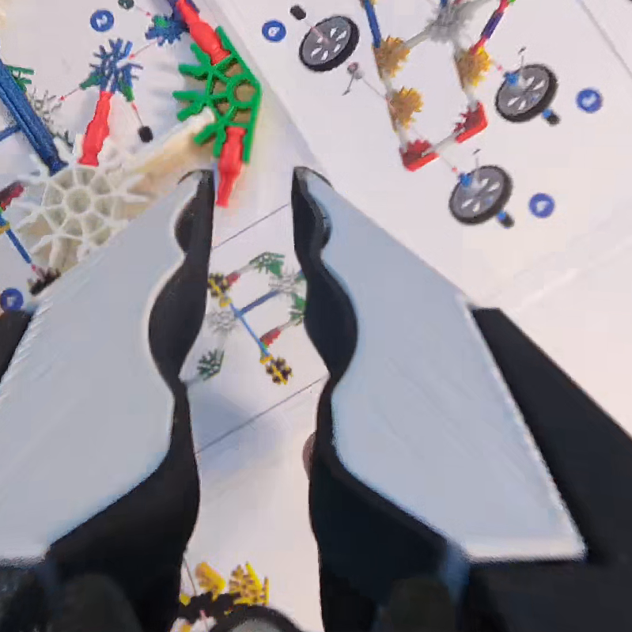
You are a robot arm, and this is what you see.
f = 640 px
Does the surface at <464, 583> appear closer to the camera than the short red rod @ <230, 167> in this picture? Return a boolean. true
